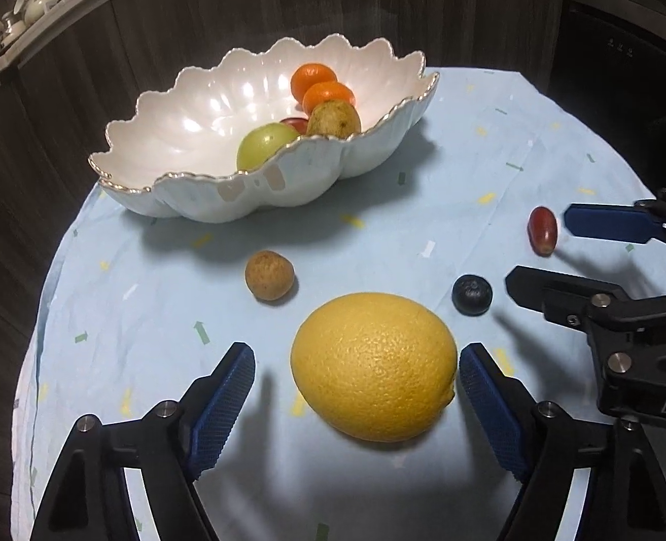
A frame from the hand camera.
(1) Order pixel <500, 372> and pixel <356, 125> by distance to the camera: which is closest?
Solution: Pixel <500, 372>.
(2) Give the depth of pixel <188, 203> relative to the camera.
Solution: 143 millimeters.
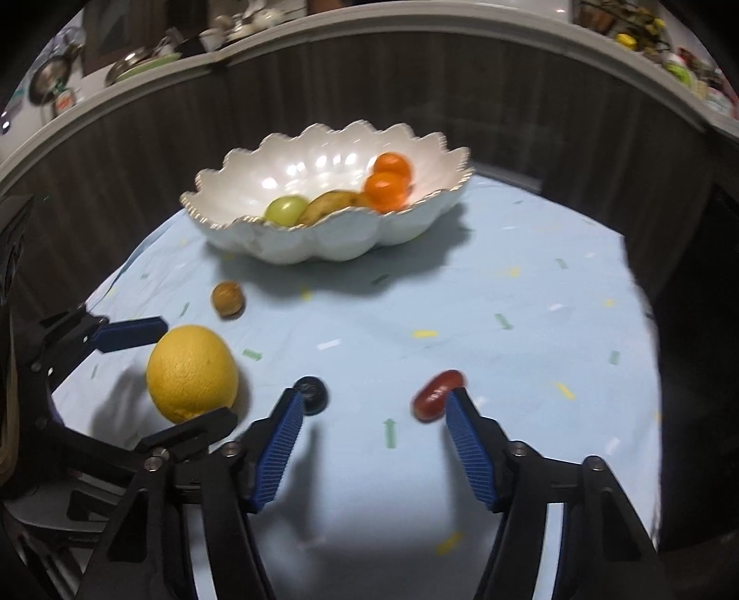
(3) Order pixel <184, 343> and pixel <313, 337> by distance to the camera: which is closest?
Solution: Pixel <184, 343>.
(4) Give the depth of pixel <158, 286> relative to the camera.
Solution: 220 millimeters.
